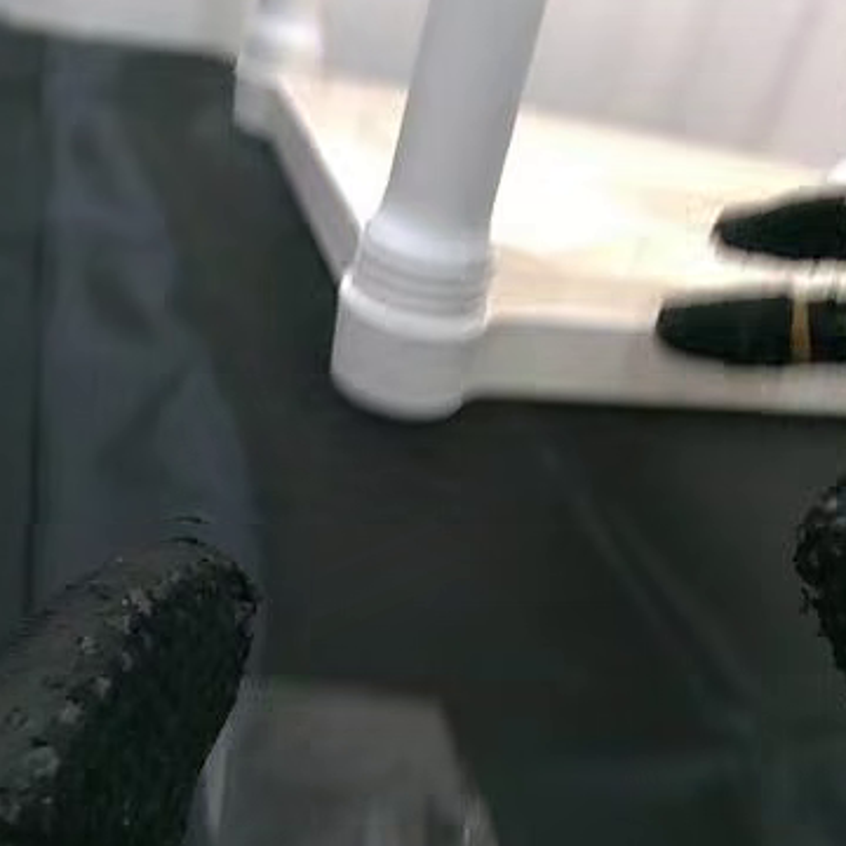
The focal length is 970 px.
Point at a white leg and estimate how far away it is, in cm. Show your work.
Pixel: (285, 38)
Edges: (251, 24), (321, 31)
Apparent size = √((321 − 251)² + (31 − 24)²) = 70 px
Actual size ≈ 4.3 cm
Distance = focal length × actual size / apparent size = 970 × 4.3 / 70 = 59.6 cm
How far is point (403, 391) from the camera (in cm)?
32.5
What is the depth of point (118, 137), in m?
0.472
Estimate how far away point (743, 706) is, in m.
0.249
